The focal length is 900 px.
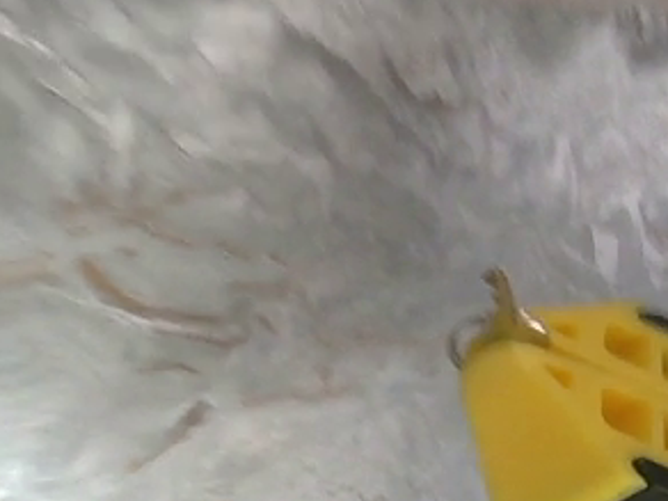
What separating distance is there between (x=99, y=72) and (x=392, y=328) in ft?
0.41

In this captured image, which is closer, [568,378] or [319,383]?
[568,378]

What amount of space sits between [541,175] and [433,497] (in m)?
0.12

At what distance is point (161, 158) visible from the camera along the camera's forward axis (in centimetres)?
19.6

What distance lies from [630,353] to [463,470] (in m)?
0.15

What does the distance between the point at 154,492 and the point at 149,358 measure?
0.03 meters

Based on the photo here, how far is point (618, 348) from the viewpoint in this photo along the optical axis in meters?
0.19

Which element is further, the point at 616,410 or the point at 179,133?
the point at 179,133

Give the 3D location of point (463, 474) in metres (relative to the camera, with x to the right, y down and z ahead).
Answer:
(0.047, 0.080, 0.321)

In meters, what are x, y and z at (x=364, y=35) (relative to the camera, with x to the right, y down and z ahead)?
(0.008, -0.057, 0.239)

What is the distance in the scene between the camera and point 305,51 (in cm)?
22.3

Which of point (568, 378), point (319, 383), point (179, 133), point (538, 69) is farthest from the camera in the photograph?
point (538, 69)

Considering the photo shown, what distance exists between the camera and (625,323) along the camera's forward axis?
0.612 feet

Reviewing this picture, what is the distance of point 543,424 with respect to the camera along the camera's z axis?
166 mm

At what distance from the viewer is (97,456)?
19.8 centimetres

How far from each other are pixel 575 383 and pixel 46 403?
10.4cm

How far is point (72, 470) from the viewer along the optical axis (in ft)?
0.64

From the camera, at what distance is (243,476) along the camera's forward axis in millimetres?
233

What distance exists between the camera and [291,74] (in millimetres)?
221

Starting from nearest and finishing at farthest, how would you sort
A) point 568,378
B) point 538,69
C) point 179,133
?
point 568,378, point 179,133, point 538,69

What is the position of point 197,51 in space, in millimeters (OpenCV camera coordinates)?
(-29, -43, 199)

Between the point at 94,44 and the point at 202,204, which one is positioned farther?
the point at 202,204

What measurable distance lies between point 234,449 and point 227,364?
0.076ft
